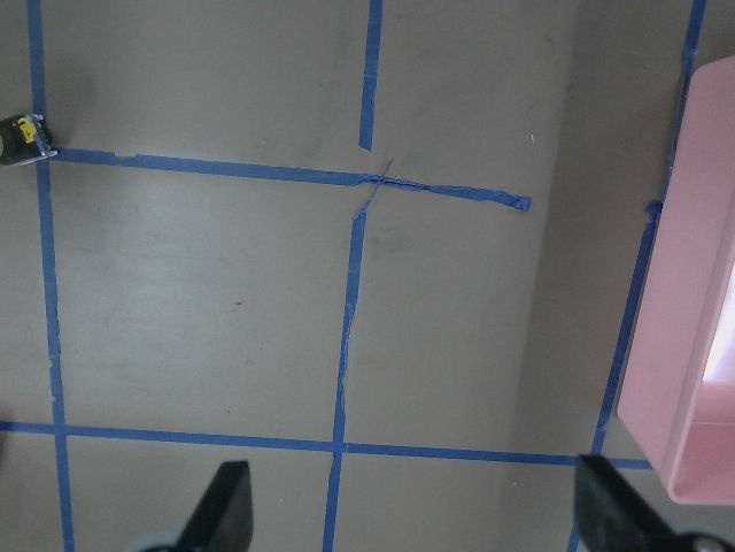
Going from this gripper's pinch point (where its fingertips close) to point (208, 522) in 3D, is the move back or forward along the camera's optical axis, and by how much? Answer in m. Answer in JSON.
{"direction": "back", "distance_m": 0.047}

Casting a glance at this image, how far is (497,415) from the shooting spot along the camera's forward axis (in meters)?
0.475

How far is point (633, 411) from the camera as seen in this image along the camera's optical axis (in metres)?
0.443

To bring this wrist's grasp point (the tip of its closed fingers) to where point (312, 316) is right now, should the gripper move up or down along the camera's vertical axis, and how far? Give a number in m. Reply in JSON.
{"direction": "up", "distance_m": 0.025}

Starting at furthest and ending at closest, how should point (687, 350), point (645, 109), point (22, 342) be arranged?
point (22, 342)
point (645, 109)
point (687, 350)

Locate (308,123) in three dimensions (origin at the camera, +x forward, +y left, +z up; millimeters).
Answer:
(402, 46, 116)

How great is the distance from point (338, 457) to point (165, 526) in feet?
0.577

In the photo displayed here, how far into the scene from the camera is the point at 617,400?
1.558 feet

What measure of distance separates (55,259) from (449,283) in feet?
1.040

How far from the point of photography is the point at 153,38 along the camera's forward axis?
382 millimetres

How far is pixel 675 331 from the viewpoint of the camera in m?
0.392

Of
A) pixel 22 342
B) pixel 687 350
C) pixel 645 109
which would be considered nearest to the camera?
pixel 687 350

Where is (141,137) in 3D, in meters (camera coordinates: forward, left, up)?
(0.401, 0.171, 0.105)

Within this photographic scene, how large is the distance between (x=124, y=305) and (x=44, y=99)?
165mm

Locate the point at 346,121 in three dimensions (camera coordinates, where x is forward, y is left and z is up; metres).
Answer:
(0.402, 0.017, 0.118)

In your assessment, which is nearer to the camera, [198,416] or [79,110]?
[79,110]

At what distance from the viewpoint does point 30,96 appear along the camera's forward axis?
1.280 ft

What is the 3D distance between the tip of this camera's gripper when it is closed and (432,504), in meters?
0.374

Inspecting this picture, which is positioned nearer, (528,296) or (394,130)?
(394,130)

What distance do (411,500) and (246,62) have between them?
40.1 cm

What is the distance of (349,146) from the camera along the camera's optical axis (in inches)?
16.04

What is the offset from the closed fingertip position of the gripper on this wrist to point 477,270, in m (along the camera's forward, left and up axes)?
(0.277, -0.077, 0.063)

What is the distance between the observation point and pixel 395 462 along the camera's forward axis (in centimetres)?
48.4

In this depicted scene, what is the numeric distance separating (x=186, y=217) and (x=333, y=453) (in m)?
0.241

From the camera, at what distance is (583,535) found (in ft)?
0.457

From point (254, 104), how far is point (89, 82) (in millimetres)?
121

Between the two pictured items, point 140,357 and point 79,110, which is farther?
point 140,357
